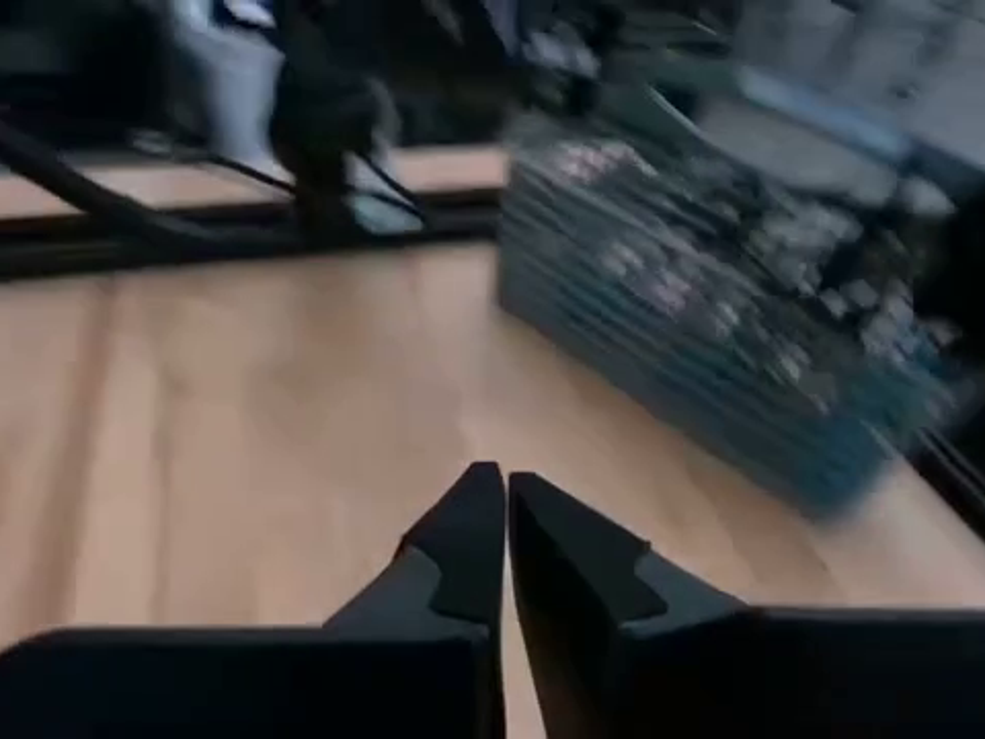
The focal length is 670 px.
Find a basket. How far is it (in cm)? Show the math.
Position in the image: (803, 397)
Edges: (512, 150), (927, 426)
Size in the image = √((927 − 512)² + (426 − 150)²) = 498 px
True size ≈ 30.6 cm
Depth = focal length × true size ÷ size in the image = 670 × 30.6 ÷ 498 = 41.2 cm
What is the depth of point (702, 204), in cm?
46.4
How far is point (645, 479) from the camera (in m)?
0.431
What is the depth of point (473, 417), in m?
0.459
